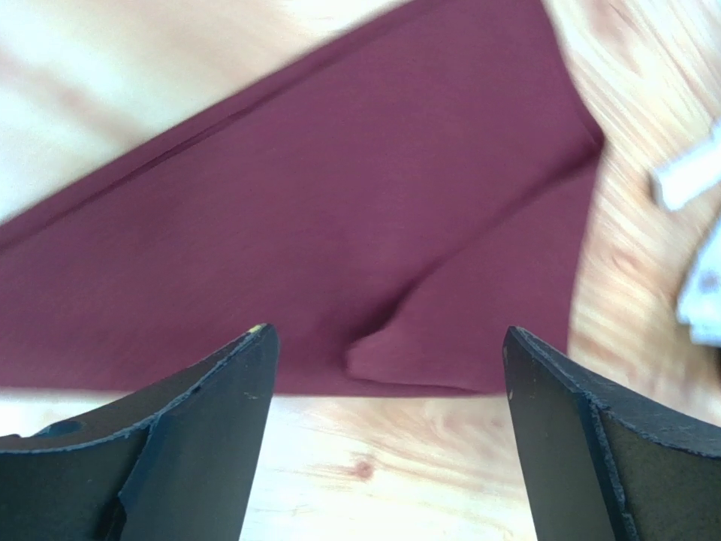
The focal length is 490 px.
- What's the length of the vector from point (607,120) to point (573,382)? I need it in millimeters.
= 427
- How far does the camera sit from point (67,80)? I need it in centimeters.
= 22.9
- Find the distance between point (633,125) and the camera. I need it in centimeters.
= 46.3
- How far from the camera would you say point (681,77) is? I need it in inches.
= 19.8
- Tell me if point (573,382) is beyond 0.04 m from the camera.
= Yes.
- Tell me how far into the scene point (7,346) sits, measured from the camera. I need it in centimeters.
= 22.5
